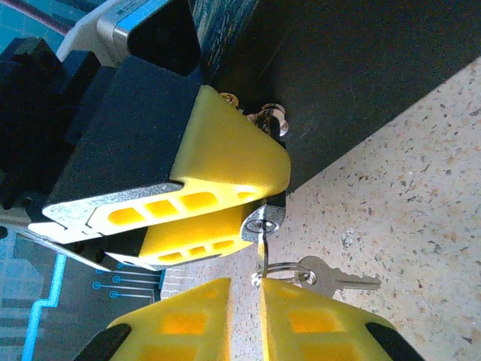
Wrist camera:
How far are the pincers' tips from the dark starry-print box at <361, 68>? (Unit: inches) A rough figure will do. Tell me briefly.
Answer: About 4 in from the dark starry-print box at <361, 68>.
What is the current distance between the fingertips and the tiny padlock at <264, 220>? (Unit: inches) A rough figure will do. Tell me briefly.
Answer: Approximately 1 in.
